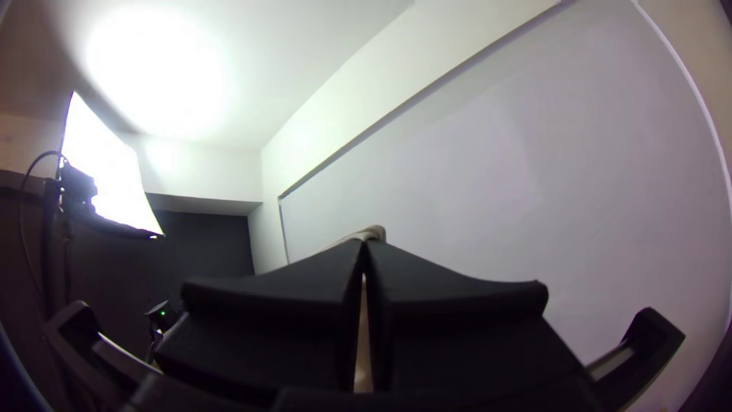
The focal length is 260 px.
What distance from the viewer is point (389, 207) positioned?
896mm

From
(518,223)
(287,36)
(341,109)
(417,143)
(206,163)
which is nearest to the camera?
(518,223)

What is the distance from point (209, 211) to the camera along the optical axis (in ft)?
5.348

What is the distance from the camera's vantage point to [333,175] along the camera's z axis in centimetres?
112.2

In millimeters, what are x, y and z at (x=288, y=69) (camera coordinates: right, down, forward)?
(-370, -503, 1135)

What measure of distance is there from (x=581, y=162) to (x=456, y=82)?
452 mm

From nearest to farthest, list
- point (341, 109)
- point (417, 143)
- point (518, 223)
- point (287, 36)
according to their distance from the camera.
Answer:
1. point (518, 223)
2. point (417, 143)
3. point (287, 36)
4. point (341, 109)

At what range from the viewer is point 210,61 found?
0.945m

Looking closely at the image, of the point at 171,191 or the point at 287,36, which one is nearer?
the point at 287,36

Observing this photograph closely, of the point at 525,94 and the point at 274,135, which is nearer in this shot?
the point at 525,94

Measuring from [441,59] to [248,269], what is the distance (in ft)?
5.875

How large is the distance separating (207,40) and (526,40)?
3.857 feet

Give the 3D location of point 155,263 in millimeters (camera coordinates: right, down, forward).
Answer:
(-1427, 599, 1261)

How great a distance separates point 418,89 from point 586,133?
1.852 feet

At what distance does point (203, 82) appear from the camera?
3.387 ft

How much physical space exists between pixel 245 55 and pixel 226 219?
4.081 feet

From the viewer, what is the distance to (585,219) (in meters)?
0.467

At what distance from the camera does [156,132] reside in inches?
48.06

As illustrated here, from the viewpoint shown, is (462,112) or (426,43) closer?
(462,112)

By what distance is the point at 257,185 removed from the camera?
5.451ft

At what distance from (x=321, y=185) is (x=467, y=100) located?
0.731 metres

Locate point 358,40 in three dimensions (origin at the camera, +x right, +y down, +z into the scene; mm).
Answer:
(-35, -601, 1060)

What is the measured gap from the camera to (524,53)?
598mm
